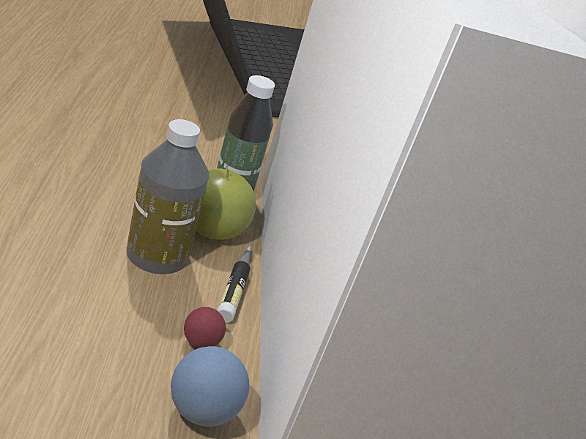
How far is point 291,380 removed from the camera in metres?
0.55

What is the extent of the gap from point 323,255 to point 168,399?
0.21 meters

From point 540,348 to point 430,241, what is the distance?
126 millimetres

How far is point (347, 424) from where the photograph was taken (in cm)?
53.3

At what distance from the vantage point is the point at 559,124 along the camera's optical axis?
0.39 metres

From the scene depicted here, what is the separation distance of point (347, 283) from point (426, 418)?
0.14m

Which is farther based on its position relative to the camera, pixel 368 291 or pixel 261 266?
pixel 261 266

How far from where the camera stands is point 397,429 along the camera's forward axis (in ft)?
1.77

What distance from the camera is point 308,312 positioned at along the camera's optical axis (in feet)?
1.78

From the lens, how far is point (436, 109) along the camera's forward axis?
38.1 centimetres

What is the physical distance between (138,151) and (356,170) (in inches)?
20.25

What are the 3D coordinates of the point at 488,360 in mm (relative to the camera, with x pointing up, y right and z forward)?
(-96, 133, 496)

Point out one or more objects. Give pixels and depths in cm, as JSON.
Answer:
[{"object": "bottle", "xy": [168, 202], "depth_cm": 70.9}, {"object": "ball", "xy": [209, 386], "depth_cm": 58.7}]

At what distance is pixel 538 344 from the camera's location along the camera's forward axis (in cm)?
48.8

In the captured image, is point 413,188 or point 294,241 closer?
point 413,188

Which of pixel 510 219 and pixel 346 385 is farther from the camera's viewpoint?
pixel 346 385

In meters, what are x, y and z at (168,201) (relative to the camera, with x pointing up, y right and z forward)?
(0.018, -0.121, 0.708)

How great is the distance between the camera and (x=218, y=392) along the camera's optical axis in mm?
588
